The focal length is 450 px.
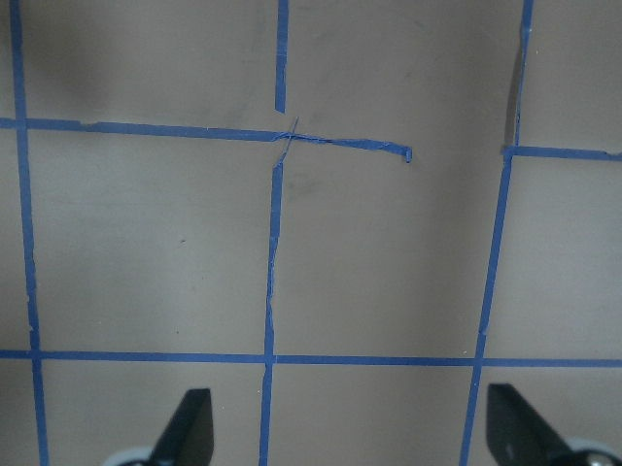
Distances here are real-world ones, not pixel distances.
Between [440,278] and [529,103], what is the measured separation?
0.20 meters

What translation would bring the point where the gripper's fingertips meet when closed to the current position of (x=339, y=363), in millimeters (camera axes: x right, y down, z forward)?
(18, 86, 343)

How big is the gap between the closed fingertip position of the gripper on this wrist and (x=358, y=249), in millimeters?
322

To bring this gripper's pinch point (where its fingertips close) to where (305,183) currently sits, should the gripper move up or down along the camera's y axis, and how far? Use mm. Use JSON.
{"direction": "up", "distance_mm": 110}

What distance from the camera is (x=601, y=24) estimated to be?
44.6 cm

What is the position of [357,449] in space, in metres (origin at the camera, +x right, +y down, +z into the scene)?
(0.053, 0.251, 0.528)

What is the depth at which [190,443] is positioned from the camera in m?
0.12

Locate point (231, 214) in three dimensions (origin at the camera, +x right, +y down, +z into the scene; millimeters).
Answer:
(-82, -21, 460)

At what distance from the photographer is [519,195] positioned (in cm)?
47.8

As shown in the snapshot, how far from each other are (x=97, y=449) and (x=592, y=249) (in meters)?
0.59

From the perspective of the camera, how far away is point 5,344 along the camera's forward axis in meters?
0.47

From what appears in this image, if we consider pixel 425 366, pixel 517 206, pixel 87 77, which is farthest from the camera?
pixel 425 366

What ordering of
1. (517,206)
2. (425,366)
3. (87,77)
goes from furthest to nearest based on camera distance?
(425,366) > (517,206) > (87,77)

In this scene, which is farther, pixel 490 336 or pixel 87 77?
pixel 490 336

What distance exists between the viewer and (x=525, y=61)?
44.9 cm

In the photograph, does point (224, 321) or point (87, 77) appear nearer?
point (87, 77)

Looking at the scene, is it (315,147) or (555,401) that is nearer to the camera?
(315,147)

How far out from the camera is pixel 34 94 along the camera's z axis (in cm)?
42.3

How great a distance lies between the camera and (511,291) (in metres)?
0.50

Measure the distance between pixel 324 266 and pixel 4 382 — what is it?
0.36 metres

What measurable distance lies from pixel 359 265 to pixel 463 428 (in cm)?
24.0

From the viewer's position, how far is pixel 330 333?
495mm

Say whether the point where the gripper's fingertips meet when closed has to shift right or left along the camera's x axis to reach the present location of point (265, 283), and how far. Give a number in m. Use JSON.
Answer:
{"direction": "left", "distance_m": 0.061}

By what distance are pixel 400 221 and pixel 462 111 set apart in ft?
0.42

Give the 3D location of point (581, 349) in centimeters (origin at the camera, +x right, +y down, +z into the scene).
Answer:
(31.2, 13.3, 52.1)

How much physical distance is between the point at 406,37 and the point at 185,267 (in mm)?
319

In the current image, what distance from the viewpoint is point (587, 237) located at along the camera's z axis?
1.617 feet
